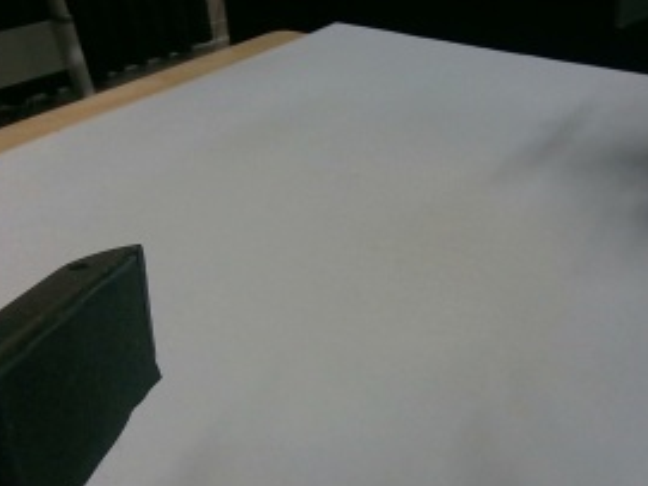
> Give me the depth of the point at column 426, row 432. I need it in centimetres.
roughly 20.3 centimetres
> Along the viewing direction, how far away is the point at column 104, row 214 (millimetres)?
roughly 338 millimetres
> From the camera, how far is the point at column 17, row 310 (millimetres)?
roughly 69 millimetres
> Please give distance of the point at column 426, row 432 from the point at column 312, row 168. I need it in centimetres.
roughly 22.0 centimetres
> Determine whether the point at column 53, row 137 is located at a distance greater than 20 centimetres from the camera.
yes
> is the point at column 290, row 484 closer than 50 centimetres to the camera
yes
